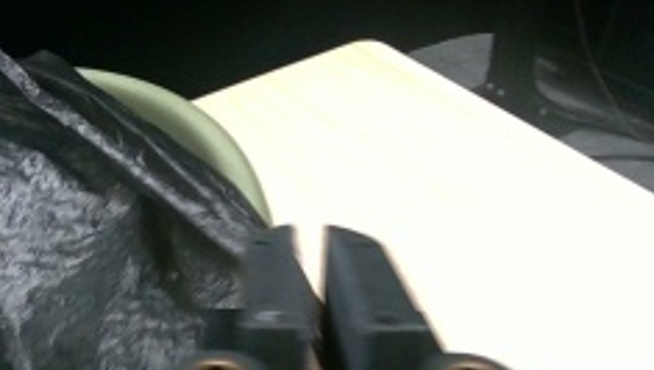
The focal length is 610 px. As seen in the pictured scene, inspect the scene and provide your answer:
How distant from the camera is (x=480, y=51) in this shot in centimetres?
167.2

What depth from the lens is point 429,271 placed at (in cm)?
39.1

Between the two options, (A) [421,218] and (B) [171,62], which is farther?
(B) [171,62]

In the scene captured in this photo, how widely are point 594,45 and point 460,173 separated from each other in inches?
48.83

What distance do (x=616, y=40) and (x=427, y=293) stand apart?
1.344 metres

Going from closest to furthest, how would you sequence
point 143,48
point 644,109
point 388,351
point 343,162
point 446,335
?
point 388,351 → point 446,335 → point 343,162 → point 143,48 → point 644,109

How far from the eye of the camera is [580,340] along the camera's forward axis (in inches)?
13.65

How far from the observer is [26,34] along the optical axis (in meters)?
1.059

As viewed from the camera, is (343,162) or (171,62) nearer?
(343,162)

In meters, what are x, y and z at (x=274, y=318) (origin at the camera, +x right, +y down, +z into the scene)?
(-0.007, 0.018, 0.078)

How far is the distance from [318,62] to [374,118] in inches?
4.69

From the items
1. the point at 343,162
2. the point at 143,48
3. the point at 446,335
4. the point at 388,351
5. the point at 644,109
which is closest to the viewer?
the point at 388,351

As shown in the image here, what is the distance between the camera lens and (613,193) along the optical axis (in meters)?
0.445

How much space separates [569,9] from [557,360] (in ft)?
4.459

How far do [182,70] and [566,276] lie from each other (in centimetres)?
102.7

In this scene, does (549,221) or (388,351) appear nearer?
(388,351)

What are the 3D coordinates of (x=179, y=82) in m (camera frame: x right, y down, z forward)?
(-0.315, -0.218, 1.271)

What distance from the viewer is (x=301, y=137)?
518 millimetres

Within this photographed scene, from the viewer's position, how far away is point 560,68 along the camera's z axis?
5.324 ft

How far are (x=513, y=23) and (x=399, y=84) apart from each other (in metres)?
1.089

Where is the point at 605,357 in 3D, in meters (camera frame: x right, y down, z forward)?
(0.147, 0.093, 0.338)

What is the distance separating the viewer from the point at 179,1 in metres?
1.179

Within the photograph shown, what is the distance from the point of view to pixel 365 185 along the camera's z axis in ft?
1.521
